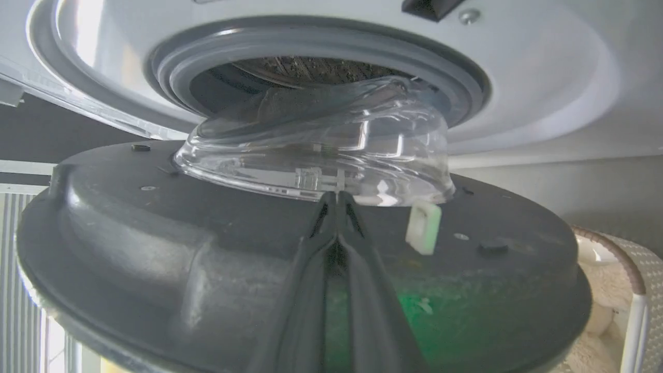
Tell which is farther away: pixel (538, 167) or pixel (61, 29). Pixel (538, 167)
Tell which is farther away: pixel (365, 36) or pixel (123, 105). Pixel (123, 105)
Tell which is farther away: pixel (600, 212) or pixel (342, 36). Pixel (600, 212)
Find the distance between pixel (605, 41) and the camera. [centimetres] 11.6 cm
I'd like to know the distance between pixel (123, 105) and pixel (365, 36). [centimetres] 27.5 cm
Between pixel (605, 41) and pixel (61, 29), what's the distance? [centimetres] 30.7 cm
